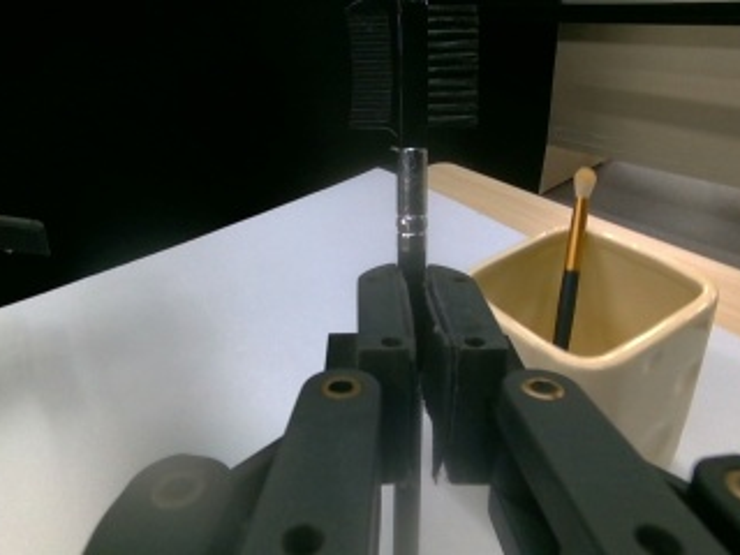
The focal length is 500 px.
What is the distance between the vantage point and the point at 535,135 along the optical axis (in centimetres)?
133.1

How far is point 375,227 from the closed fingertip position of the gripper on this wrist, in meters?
0.405

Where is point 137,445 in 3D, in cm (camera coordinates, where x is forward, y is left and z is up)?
(32.0, 14.9, -10.8)

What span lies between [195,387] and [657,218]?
5.568ft

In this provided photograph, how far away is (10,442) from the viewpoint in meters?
0.339

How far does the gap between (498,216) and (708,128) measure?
1078 mm

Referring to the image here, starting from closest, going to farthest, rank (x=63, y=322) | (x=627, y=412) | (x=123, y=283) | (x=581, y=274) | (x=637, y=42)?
(x=627, y=412)
(x=581, y=274)
(x=63, y=322)
(x=123, y=283)
(x=637, y=42)

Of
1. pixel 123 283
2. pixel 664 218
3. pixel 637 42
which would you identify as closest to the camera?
pixel 123 283

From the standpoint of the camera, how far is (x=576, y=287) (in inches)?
9.51

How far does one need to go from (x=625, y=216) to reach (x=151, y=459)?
1.744 metres

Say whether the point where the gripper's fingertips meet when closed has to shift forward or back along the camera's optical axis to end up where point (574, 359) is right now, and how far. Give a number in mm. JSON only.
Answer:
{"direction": "forward", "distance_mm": 64}

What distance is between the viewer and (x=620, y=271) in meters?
0.237

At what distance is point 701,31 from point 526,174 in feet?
1.685

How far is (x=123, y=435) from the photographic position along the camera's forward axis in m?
0.328

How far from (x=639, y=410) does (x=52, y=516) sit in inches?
12.28

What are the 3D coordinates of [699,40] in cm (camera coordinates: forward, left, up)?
(121.3, -80.0, 57.6)

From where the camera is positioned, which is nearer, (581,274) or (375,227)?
(581,274)

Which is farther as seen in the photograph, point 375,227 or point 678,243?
point 678,243

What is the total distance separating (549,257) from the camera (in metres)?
0.251

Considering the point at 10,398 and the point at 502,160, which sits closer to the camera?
the point at 10,398

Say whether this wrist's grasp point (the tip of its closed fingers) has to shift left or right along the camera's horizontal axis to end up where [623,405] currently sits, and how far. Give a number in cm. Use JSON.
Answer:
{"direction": "right", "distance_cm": 8.5}

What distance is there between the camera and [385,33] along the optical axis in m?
0.084

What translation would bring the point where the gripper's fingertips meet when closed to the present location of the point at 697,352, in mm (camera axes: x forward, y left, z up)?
(86, -121, -24)

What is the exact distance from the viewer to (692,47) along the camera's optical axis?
4.039ft

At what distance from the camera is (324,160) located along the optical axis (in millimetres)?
1097

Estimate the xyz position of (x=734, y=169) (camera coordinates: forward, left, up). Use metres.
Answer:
(1.266, -0.921, 0.272)

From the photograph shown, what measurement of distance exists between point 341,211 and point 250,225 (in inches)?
4.07
